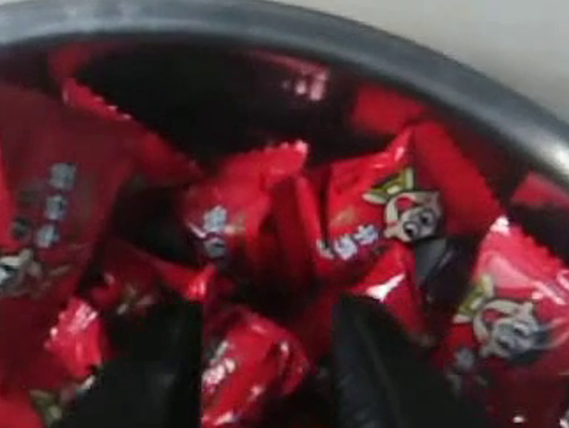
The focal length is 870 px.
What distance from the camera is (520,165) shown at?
139 millimetres

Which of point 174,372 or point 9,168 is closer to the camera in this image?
point 174,372

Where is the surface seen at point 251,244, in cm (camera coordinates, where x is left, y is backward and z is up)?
(0.6, -16.1, -0.6)

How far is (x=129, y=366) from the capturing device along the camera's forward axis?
0.10 meters

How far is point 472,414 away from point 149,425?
0.03 metres

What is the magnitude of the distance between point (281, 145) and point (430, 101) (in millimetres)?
36

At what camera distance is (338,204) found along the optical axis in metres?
0.16

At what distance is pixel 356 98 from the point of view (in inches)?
5.88

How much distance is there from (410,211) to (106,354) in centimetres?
5.7

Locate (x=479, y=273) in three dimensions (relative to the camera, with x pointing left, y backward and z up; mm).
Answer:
(-34, -155, -10)

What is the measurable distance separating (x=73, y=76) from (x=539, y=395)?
0.10 m

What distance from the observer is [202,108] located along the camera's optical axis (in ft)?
0.55

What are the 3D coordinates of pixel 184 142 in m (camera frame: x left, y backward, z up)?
(0.019, -0.167, 0.014)

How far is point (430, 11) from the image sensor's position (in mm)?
172

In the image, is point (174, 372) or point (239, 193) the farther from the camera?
point (239, 193)

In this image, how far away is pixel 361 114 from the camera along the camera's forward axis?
15.5 cm

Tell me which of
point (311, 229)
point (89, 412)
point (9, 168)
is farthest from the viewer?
point (311, 229)

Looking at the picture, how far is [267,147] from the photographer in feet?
0.54

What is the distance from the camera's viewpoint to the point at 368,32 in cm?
13.6

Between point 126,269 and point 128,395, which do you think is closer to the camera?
point 128,395

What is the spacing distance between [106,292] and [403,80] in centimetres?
6.2

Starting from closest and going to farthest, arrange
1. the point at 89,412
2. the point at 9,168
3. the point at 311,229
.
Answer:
the point at 89,412 < the point at 9,168 < the point at 311,229

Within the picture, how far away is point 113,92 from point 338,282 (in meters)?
0.05
